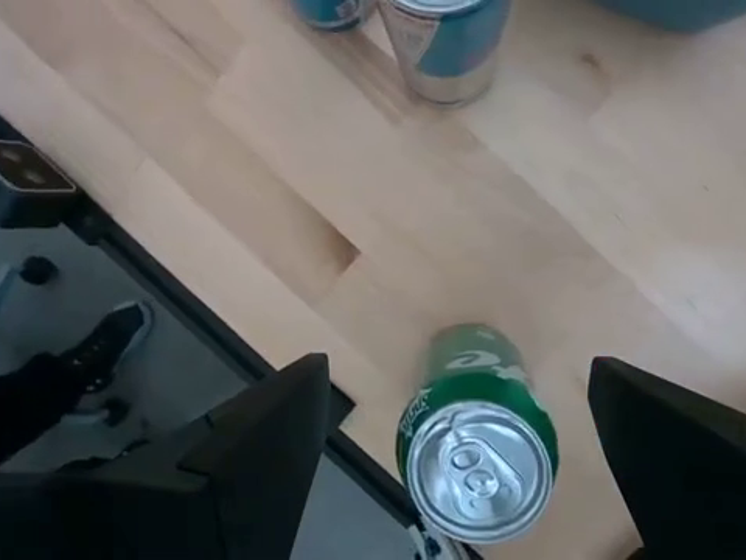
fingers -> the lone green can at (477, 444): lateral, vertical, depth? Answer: Right: 0.5 inches / down: 2.4 inches / forward: 2.1 inches.
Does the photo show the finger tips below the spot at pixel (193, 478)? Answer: No.
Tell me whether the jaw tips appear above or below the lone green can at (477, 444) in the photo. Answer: Above.
